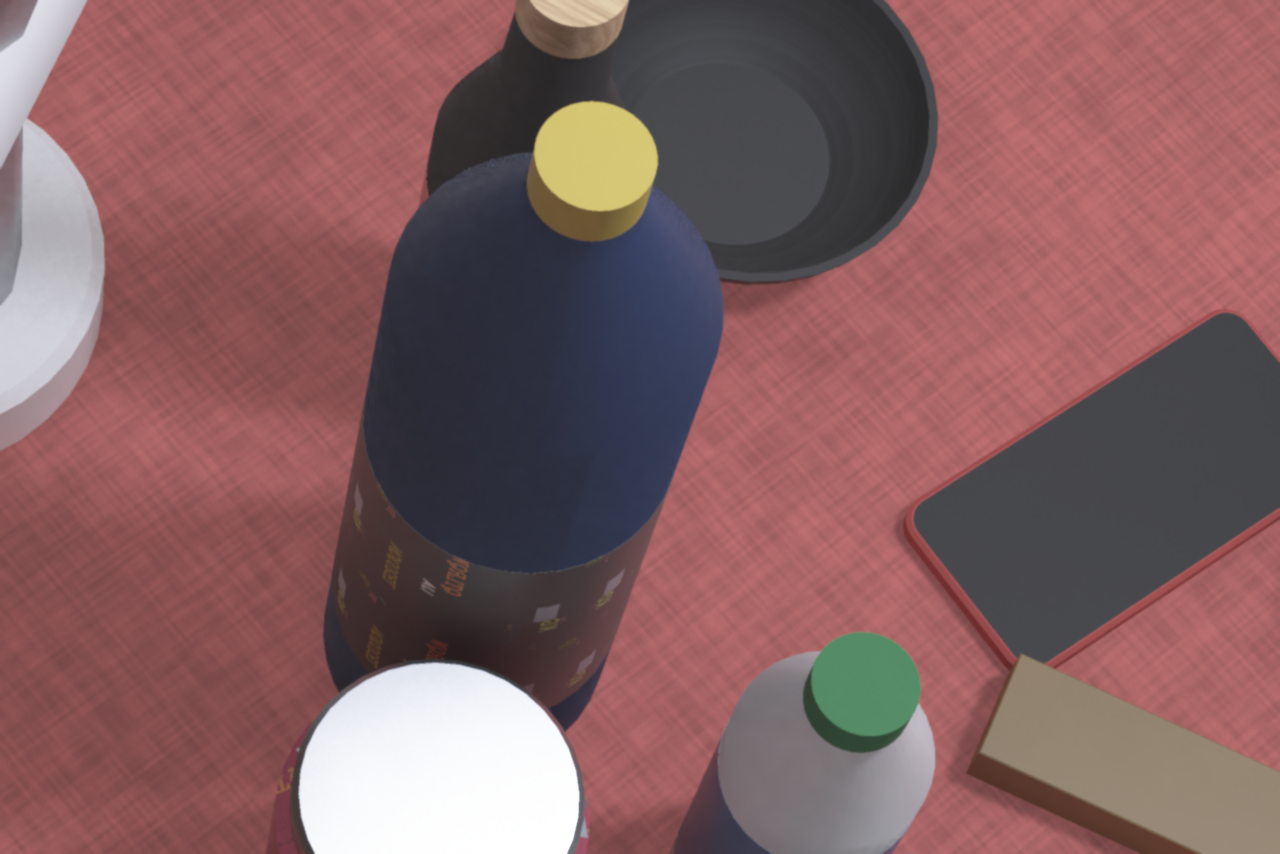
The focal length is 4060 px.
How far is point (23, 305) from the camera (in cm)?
124.6
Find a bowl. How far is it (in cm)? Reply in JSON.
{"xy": [781, 125], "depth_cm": 134.7}
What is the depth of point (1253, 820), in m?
1.249
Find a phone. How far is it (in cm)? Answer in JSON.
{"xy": [1111, 495], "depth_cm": 130.2}
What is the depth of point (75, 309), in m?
1.248
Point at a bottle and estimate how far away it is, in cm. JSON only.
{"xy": [818, 757], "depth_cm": 110.4}
